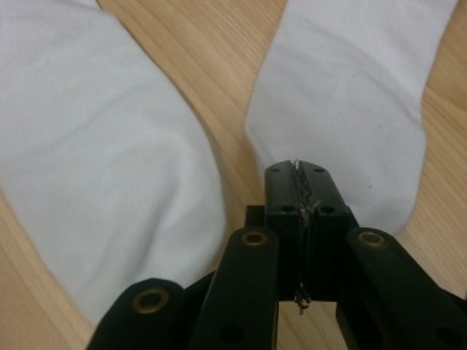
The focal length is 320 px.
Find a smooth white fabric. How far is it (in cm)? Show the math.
Pixel: (334, 113)
Endpoints: (257, 82), (420, 116)
Span in the image = √((420 − 257)² + (116 − 82)²) = 167 px
Actual span ≈ 8.4 cm
Distance = focal length × actual span ÷ span in the image = 320 × 8.4 ÷ 167 = 16.1 cm
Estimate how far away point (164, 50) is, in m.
0.15
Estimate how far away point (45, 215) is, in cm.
12.7
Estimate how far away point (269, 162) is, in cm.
14.0
